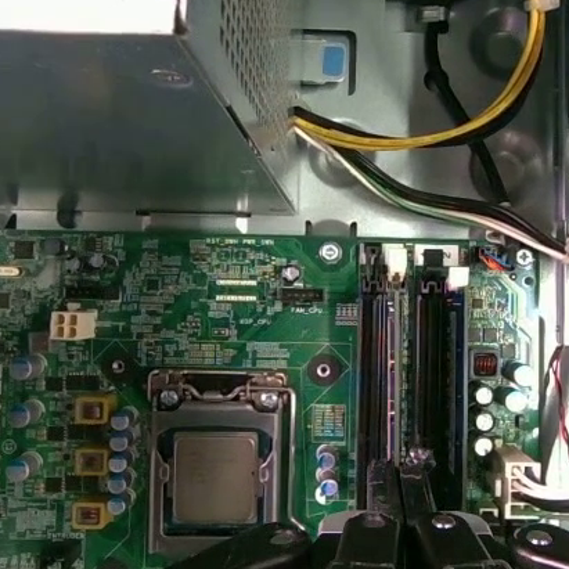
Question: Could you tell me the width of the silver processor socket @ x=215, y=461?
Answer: About 3.2 cm.

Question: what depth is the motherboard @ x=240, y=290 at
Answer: That's 20.4 cm.

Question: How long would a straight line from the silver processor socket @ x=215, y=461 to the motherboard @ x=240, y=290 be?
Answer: It's about 6.2 cm.

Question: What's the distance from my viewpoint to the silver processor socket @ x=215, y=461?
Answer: 19.5 cm.

